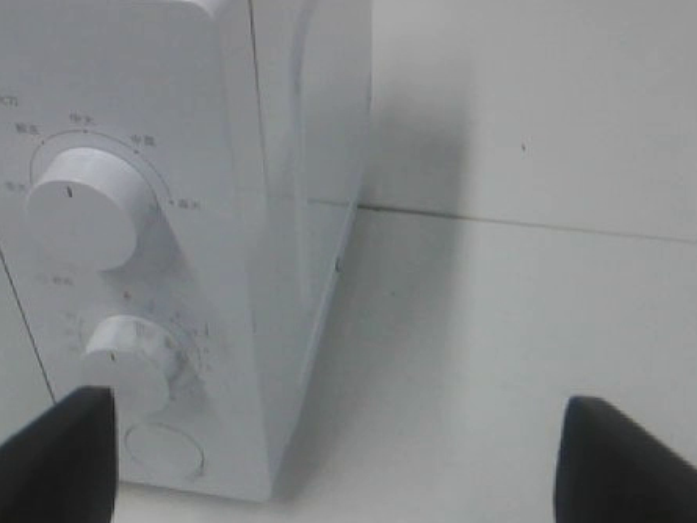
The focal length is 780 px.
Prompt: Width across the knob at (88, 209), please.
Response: Approximately 0.034 m

